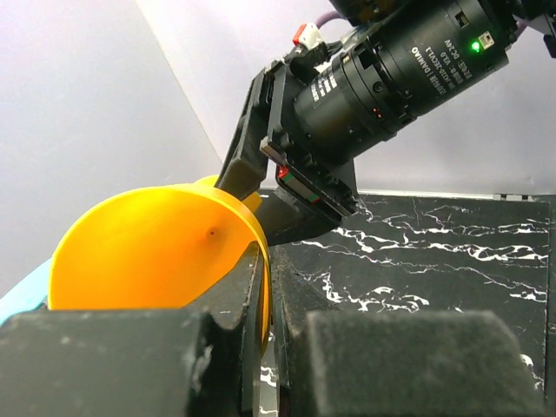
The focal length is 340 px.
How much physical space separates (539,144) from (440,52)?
0.482 m

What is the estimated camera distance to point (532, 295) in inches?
16.58

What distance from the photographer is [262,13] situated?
0.572 metres

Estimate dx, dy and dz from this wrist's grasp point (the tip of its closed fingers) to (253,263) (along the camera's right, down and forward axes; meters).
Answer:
(-0.005, -0.001, -0.032)

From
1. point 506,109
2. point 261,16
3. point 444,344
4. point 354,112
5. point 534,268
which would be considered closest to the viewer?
point 444,344

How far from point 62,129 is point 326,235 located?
0.539 metres

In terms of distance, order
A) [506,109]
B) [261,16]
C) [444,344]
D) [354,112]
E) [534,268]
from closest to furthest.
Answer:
[444,344]
[354,112]
[534,268]
[506,109]
[261,16]

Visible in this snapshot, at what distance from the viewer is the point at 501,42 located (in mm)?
154

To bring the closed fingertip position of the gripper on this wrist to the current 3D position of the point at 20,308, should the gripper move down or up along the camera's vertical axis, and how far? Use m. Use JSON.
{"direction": "down", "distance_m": 0.043}

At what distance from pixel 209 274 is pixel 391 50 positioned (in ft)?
0.478

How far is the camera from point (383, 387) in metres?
0.029

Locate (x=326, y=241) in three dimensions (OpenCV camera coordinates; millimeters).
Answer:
(100, 57, 626)

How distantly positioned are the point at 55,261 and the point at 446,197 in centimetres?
61.8

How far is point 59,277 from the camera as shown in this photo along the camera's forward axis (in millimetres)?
120

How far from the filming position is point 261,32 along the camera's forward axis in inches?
23.60

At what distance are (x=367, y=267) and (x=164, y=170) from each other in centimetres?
53.2

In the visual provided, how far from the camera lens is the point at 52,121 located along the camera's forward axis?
0.626 m

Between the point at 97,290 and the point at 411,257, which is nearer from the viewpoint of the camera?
the point at 97,290

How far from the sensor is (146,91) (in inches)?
30.07

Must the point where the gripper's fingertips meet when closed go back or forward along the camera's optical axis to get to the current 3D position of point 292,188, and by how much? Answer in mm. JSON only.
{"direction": "forward", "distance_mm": 55}

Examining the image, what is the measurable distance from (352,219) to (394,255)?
0.123m

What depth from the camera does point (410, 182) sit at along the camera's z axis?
0.674 m

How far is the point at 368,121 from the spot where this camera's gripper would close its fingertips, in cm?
9.7

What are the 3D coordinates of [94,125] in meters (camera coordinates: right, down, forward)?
(-0.360, -0.173, 0.685)

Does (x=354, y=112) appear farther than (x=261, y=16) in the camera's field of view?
No

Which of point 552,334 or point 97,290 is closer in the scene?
point 97,290

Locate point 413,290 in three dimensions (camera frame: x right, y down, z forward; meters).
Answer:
(0.204, 0.115, 0.487)
